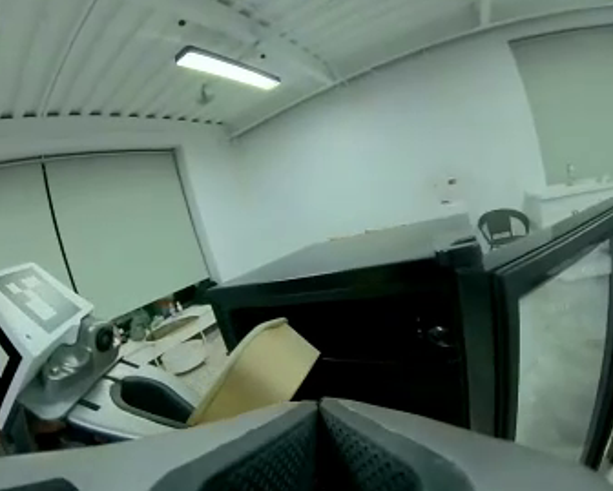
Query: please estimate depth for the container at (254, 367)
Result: Around 0.17 m
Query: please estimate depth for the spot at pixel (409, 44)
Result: Around 2.79 m
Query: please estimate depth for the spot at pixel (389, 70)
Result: Around 3.08 m
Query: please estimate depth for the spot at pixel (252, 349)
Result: Around 0.18 m
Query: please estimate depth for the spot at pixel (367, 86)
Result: Around 3.25 m
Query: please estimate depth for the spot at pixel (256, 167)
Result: Around 4.27 m
